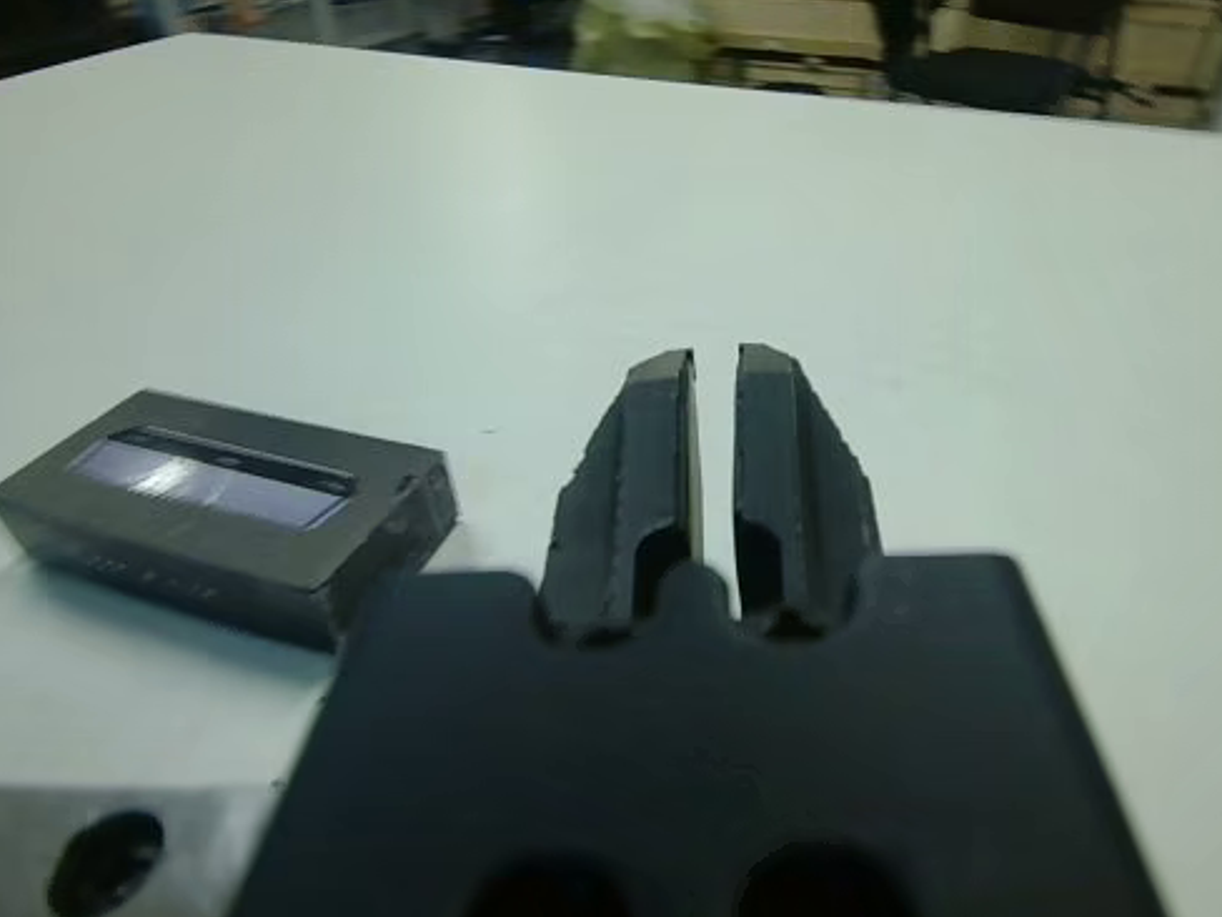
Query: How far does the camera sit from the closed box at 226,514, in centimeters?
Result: Around 19.1 cm.
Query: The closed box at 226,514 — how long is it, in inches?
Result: I'd say 4.6 in.
